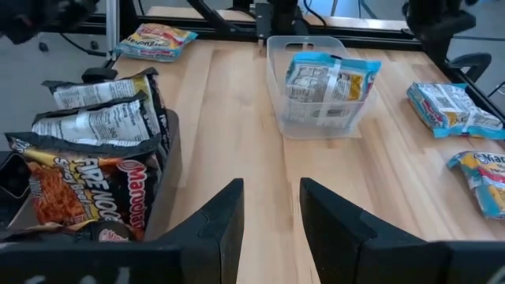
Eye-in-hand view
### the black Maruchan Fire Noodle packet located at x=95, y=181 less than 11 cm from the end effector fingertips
No.

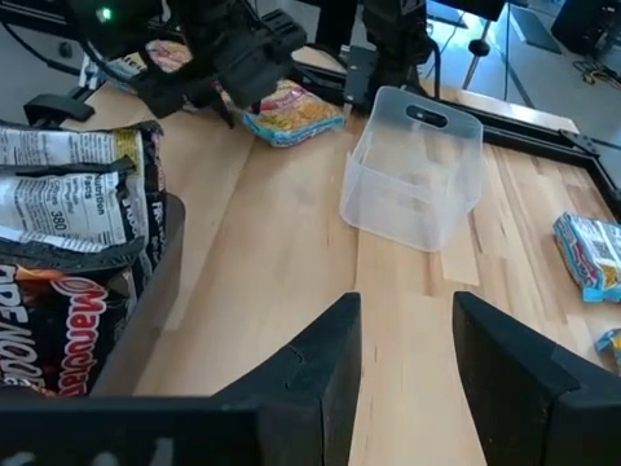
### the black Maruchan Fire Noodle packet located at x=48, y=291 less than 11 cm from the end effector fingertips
No.

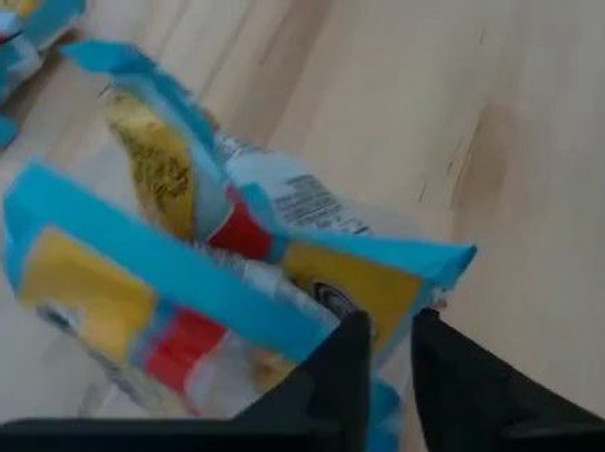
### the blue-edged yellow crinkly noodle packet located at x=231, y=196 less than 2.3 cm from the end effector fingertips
No.

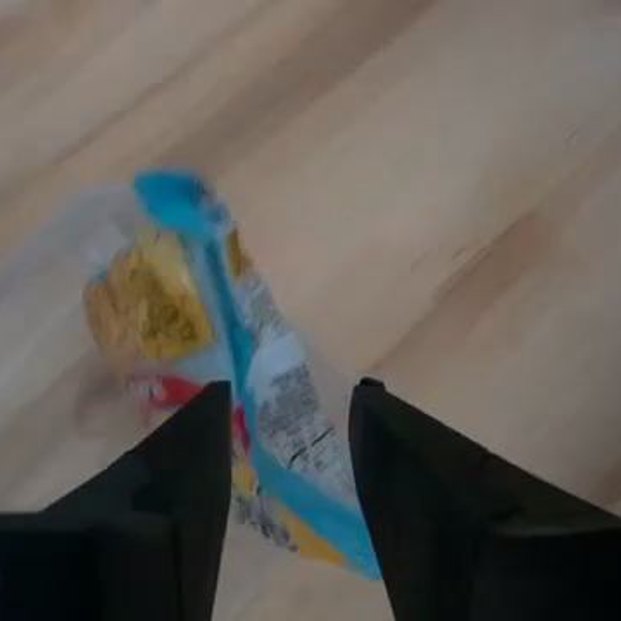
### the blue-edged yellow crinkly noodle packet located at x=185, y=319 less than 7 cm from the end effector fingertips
Yes.

